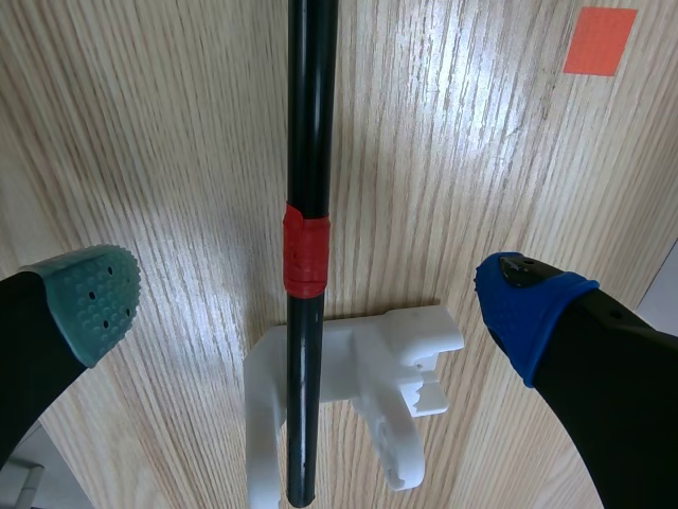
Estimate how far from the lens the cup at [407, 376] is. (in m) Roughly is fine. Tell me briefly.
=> I don't see any cup in this image.
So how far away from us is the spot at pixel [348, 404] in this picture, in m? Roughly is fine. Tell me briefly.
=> I'd say 0.20 m.
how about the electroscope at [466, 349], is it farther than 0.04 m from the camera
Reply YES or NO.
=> I can't spot any electroscope.
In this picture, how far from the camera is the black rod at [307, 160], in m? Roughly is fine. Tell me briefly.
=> The camera is 0.10 m from the black rod at [307, 160].
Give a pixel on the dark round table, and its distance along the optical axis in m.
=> The camera can't see the dark round table from here.
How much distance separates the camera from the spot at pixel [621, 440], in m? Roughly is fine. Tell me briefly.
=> About 0.07 m from the camera.
